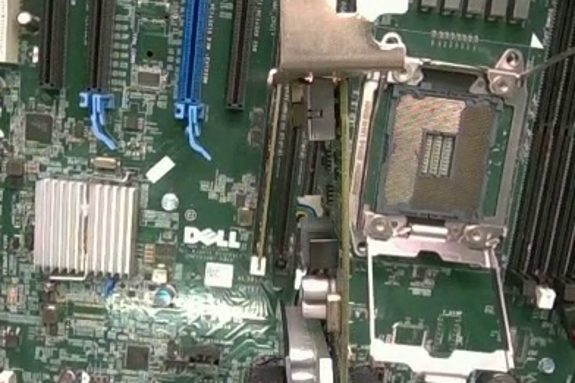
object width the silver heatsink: 0.05m.
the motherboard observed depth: 0.27m.
